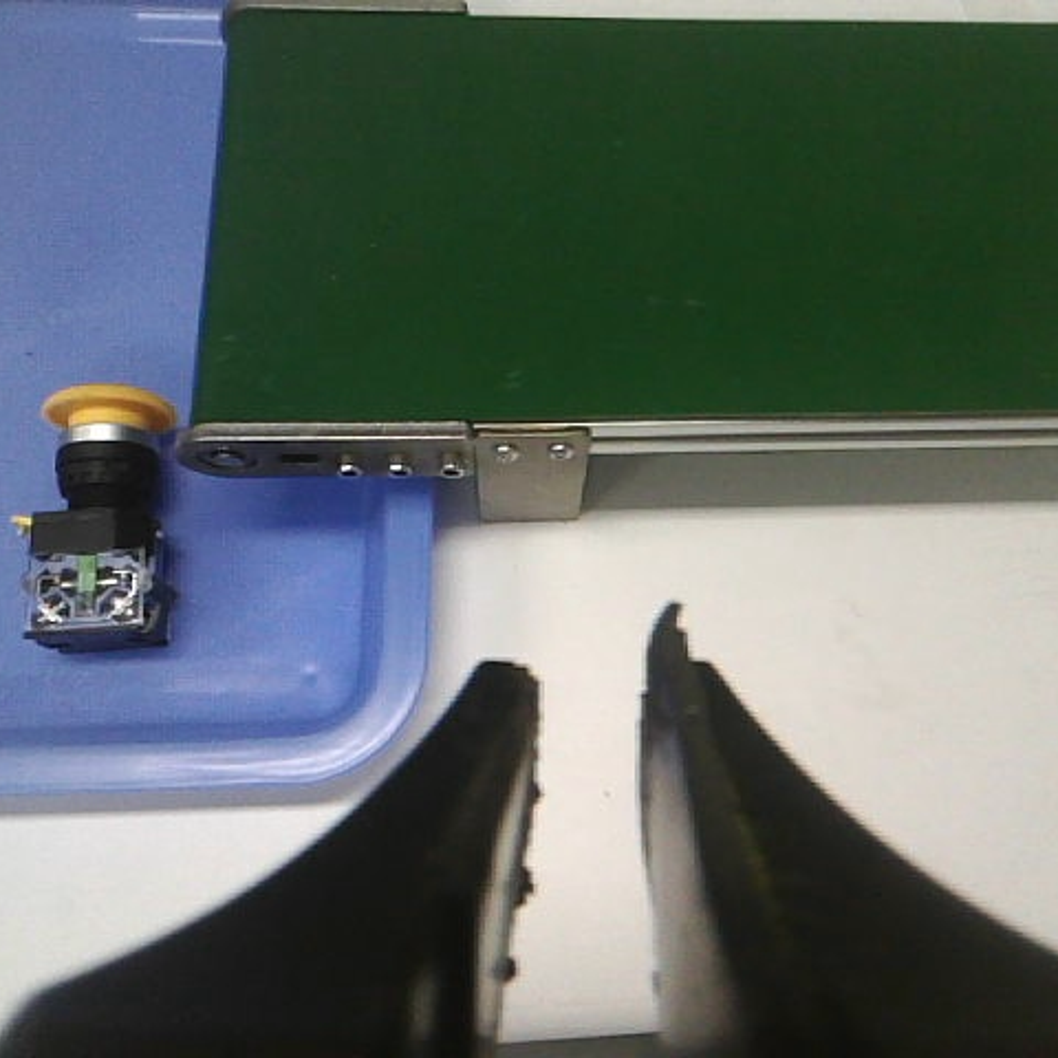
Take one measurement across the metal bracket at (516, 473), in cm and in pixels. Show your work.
Actual size ~ 3.3 cm
Endpoints: (477, 473), (585, 473)
Size in the image = 585 - 477 = 108 px
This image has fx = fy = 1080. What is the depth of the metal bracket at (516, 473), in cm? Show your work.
Depth = focal length * actual size / size in the image = 1080 * 3.3 / 108 = 33.0 cm
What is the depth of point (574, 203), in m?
0.335
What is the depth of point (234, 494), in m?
0.360
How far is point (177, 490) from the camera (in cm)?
35.9
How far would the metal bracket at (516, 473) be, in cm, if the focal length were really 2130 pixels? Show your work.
Depth = focal length * actual size / size in the image = 2130 * 3.3 / 108 = 65.1 cm
